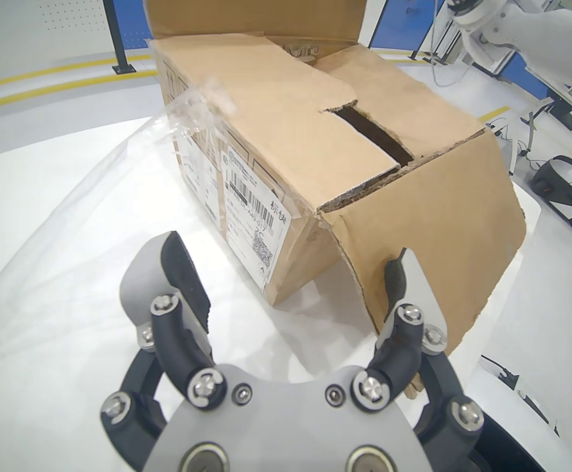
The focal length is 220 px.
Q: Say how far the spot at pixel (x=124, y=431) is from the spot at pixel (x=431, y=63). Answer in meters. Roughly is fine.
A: approximately 5.32 m
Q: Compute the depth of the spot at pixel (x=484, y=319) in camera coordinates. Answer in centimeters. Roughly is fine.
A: approximately 31 cm
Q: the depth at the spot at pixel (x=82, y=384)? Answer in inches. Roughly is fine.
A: approximately 7 in
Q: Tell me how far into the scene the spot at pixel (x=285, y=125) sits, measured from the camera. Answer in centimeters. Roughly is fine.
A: approximately 15 cm
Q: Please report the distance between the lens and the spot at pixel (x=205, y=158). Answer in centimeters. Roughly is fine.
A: approximately 21 cm
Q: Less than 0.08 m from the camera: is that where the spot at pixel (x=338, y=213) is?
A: no
